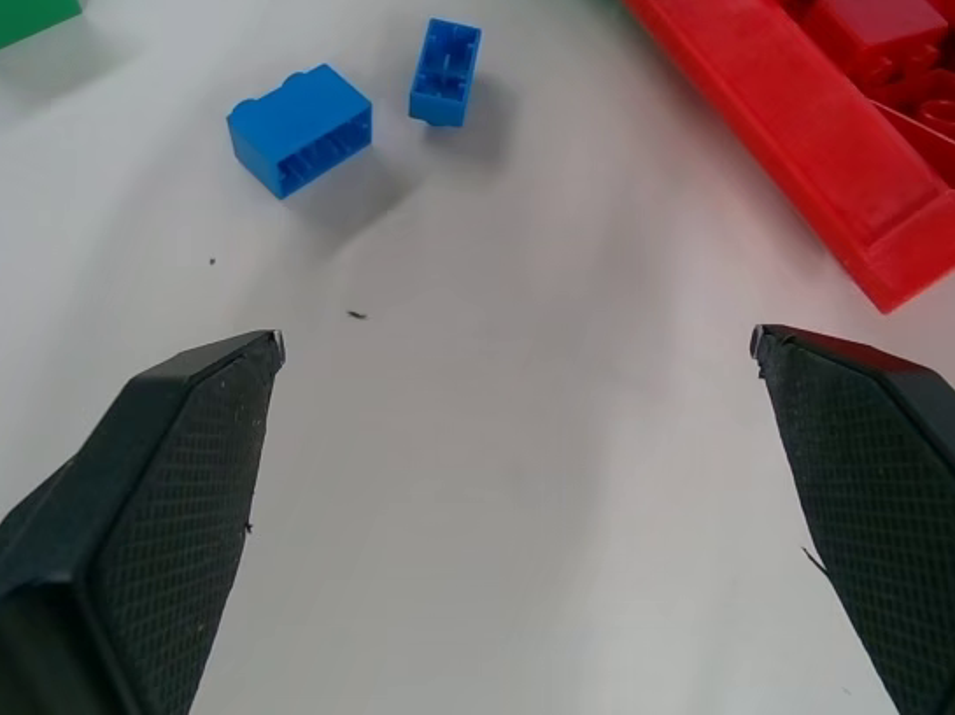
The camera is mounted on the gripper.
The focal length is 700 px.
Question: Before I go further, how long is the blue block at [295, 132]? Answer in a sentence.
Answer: In the real world, the longest dimension of the blue block at [295, 132] is about 3.5 cm.

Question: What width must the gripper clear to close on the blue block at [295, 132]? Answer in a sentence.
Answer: To grasp the blue block at [295, 132], the gripper must open about 2.4 cm.

